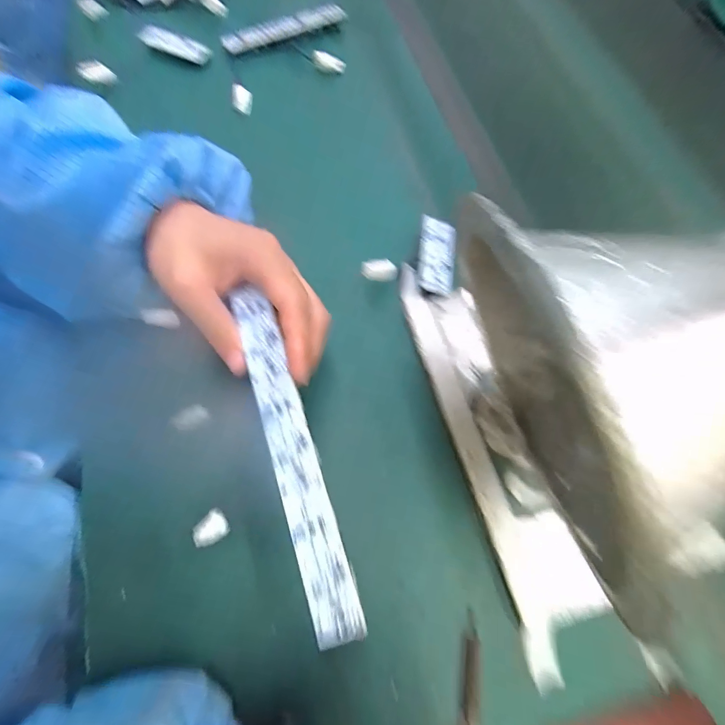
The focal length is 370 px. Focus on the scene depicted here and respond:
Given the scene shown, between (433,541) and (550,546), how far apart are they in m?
0.070

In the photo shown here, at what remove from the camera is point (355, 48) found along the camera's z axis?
43.0 centimetres

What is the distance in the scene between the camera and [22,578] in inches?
9.69

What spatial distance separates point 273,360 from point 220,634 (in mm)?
160

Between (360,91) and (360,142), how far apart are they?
5.4 centimetres

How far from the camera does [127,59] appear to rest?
0.402 meters

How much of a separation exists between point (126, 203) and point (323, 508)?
224 mm

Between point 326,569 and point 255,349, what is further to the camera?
point 255,349

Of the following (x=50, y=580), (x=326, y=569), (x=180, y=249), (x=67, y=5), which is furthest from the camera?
(x=67, y=5)

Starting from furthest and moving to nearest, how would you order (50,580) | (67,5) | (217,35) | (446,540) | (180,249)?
1. (67,5)
2. (217,35)
3. (50,580)
4. (446,540)
5. (180,249)

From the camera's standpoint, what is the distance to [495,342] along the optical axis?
0.744 feet

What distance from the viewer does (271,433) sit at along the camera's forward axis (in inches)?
7.95

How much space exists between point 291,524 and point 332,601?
0.040m

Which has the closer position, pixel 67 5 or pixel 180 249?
pixel 180 249

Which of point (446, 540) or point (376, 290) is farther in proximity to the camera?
point (376, 290)

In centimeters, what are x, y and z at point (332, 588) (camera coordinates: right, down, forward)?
(-1.4, 10.7, 17.6)

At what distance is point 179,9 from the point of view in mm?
411

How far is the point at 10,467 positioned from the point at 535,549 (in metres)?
0.336

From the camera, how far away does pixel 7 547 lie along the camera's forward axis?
23.6 centimetres

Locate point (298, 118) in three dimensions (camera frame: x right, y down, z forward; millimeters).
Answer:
(-85, -330, 495)

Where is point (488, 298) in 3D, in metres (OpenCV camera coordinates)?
(0.073, -0.037, 0.212)

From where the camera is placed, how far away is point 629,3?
481 millimetres

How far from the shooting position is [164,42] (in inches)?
15.00
